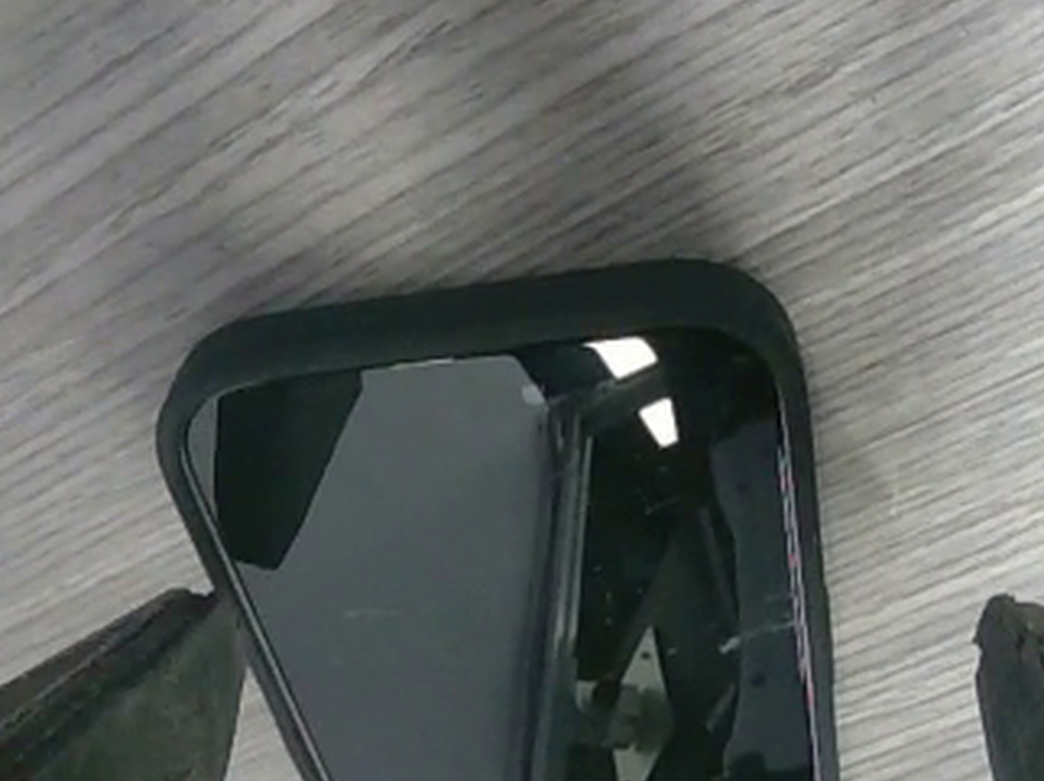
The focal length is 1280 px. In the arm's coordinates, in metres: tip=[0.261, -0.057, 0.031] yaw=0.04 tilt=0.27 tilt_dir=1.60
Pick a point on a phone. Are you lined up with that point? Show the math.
Phone: pixel (520, 678)
Where the gripper would land: (606, 554)
Gap right in the picture ≈ -0.012 m
Gap up in the picture ≈ -0.022 m
Picture right, in the arm's axes = (cos(yaw), sin(yaw)) = (cos(0.04), sin(0.04)) = (0.999, 0.040)
Picture up, in the arm's axes = (-sin(yaw), cos(yaw)) = (-0.040, 0.999)
Move = gap right × picture right + gap up × picture up = -0.012 × (0.999, 0.040) + (-0.022) × (-0.040, 0.999) = (-0.011, -0.022) m
Target = tip + move = (0.261, -0.057) + (-0.011, -0.022) = (0.250, -0.079) m
Distance to move = √((-0.011)² + (-0.022)²) = 0.025 m
Lined up (within 0.02 m)? 0.025 ≥ 0.02, so no
